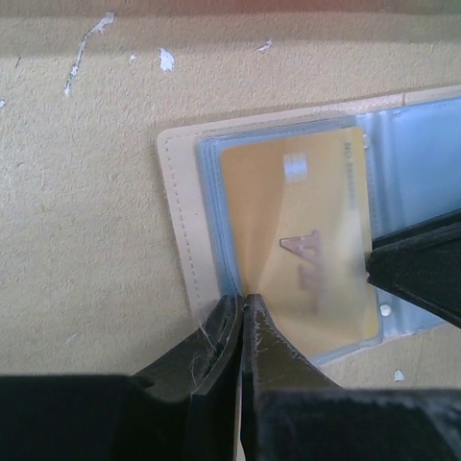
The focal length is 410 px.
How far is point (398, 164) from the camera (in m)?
0.167
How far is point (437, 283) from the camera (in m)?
0.146
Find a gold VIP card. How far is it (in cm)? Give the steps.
Position in the image: (294, 177)
Endpoints: (289, 137), (324, 352)
Size in the image = sqrt((324 - 289)**2 + (352 - 137)**2) = 218 px
True size ~ 8.6 cm
Depth = focal length * true size / size in the image = 410 * 8.6 / 218 = 16.2 cm
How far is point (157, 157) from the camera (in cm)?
14.1
